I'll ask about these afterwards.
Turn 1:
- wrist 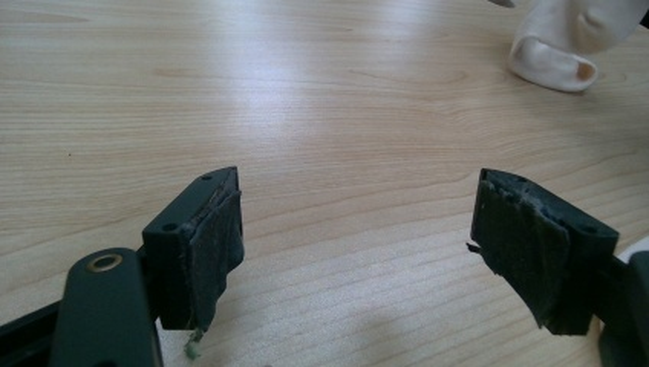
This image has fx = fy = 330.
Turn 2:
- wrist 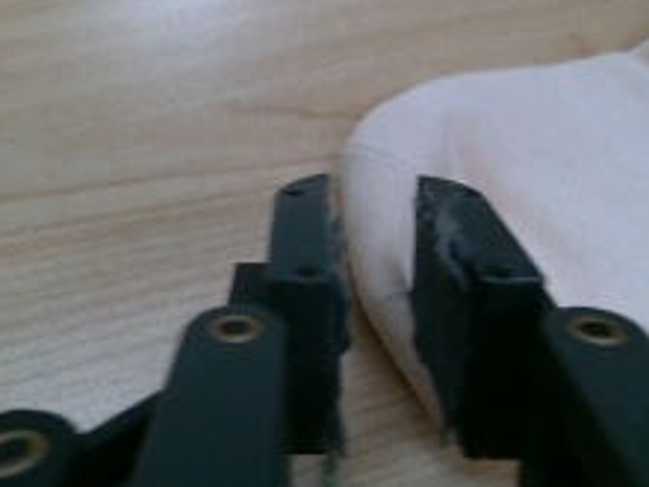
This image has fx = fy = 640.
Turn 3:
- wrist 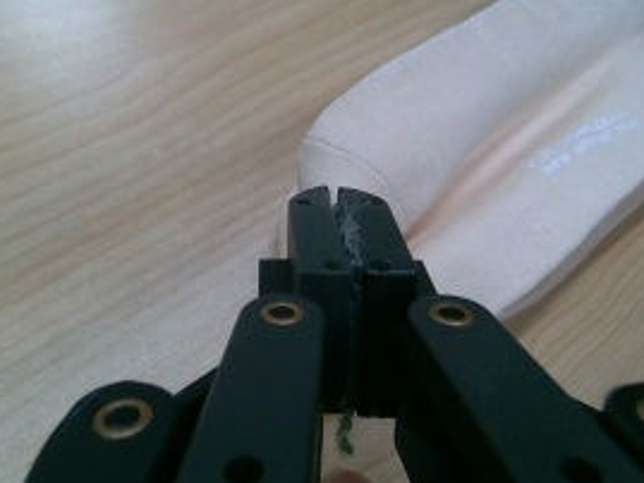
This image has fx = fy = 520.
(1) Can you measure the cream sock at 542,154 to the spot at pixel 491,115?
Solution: About 19 millimeters apart.
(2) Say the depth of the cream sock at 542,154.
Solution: It's roughly 153 millimeters from the lens.
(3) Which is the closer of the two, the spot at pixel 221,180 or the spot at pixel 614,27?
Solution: The spot at pixel 221,180 is nearer the lens.
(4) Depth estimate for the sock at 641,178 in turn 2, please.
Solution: The depth is 144 millimeters.
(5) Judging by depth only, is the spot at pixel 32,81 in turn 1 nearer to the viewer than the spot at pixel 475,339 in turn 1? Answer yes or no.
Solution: no
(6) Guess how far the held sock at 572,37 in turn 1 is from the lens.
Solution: I'd estimate 249 millimeters.
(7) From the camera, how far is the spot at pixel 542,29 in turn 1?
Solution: Somewhere near 254 millimeters.
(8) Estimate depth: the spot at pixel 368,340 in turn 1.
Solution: Around 111 millimeters.
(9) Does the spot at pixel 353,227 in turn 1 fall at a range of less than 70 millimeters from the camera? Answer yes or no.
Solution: no
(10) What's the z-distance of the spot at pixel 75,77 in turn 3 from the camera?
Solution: It's 159 millimeters away.
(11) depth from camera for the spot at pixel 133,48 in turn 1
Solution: It's about 184 millimeters away.
